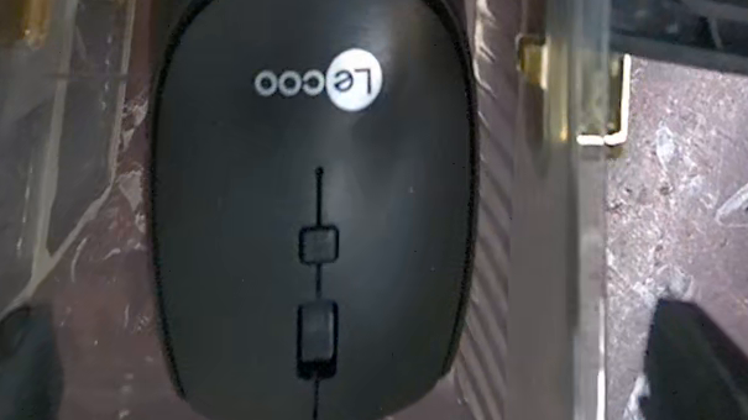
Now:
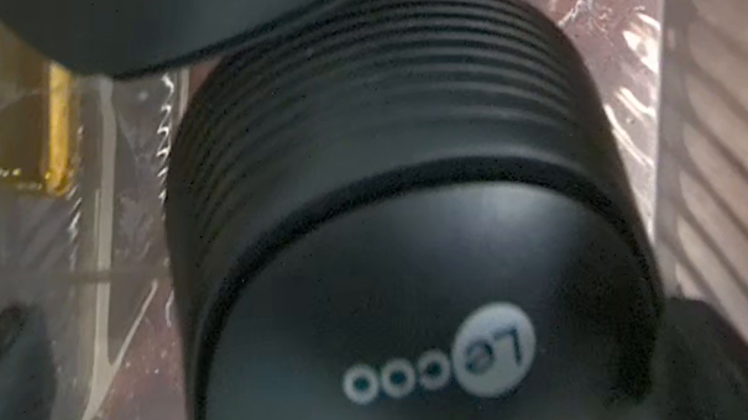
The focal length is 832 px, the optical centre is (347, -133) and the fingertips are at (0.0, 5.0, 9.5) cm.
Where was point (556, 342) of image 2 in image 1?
[393, 81]
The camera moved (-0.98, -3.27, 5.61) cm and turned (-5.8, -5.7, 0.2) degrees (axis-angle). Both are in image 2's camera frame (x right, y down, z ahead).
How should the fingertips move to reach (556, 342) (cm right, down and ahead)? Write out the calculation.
Same point in image 1: (393, 81)
Lens distortion: small
Without the rotation = (393, 81) rotated by (5.8, 5.7, -0.2) degrees = (476, -5)
Disparity in y = -5 − 342 = -347 px
Pixels from centre = -5 − (-133) = 128 px
Depth = (focal length × move down − pixels from centre × move ahead) ÷ disparity = (832 × (-3.27) − 128 × 5.61) ÷ (-347) = (-2720.64 − 718.08) ÷ (-347) = -3438.72 ÷ (-347) = 9.9 cm
Right of the camera ≈ 2.5 cm
Down from the camera ≈ 5.3 cm
Offset = (right, down, depth) − fingertips = (2.5, 5.3, 9.9) − (0.0, 5.0, 9.5) = (2.5, 0.3, 0.4) cm
Between the fingers? maybe
